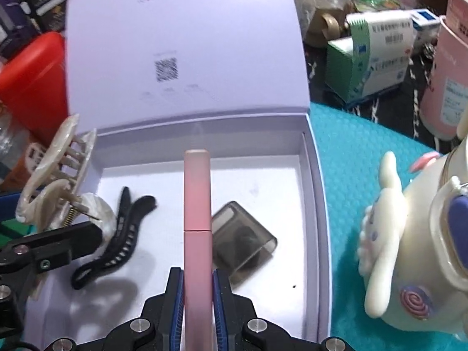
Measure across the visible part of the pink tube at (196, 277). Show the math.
Actual size ≈ 1.2 cm
Edges: (184, 277), (211, 277)
Size in pixels = 211 - 184 = 27 px
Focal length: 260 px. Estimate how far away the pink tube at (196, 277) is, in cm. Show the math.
Distance from the camera = focal length * actual size / size in pixels = 260 * 1.2 / 27 = 11.6 cm
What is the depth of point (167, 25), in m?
0.174
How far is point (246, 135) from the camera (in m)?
0.208
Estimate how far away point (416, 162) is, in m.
0.107
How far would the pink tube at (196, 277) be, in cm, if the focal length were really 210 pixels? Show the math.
Distance from the camera = focal length * actual size / size in pixels = 210 * 1.2 / 27 = 9.3 cm
